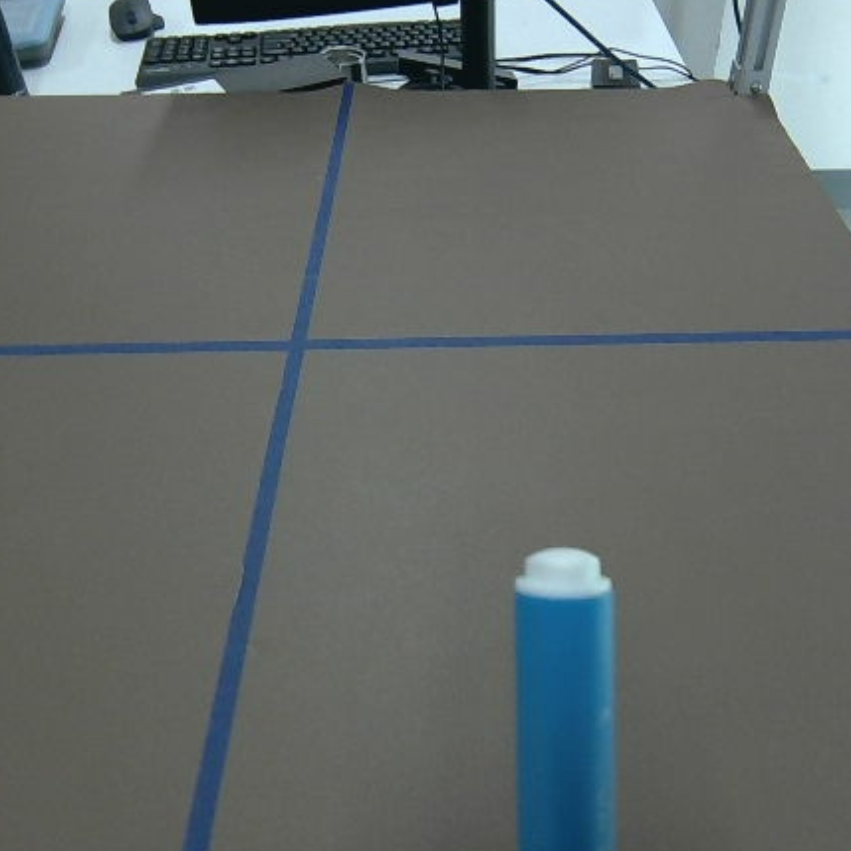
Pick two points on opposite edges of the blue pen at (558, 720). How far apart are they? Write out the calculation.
Real size ≈ 1.8 cm
Edges: (519, 721), (614, 720)
Size in the image = √((614 − 519)² + (721 − 720)²) = 95 px
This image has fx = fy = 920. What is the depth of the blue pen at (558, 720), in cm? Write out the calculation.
Depth = focal length × real size / size in the image = 920 × 1.8 / 95 = 17.4 cm
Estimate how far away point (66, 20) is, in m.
1.328
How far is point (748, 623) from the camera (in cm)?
43.5
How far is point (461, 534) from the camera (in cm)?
47.5
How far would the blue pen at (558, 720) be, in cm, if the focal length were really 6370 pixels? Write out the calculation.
Depth = focal length × real size / size in the image = 6370 × 1.8 / 95 = 120.7 cm
